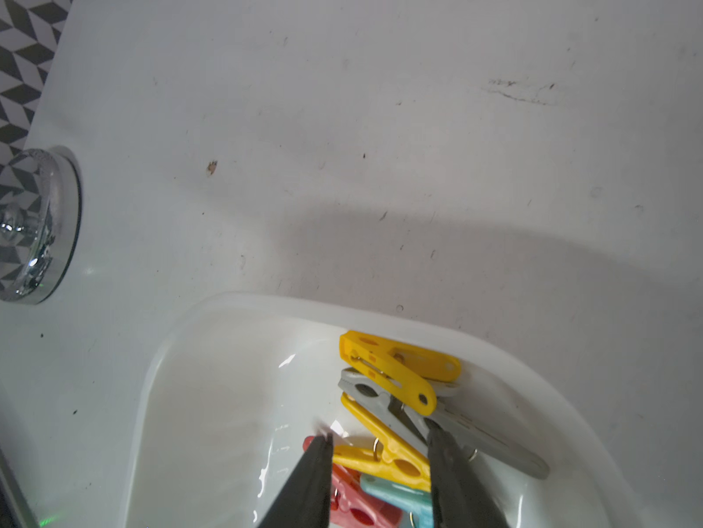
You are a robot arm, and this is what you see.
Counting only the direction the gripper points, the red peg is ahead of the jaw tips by 15 mm.
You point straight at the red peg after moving 1 mm to the left and 68 mm down.
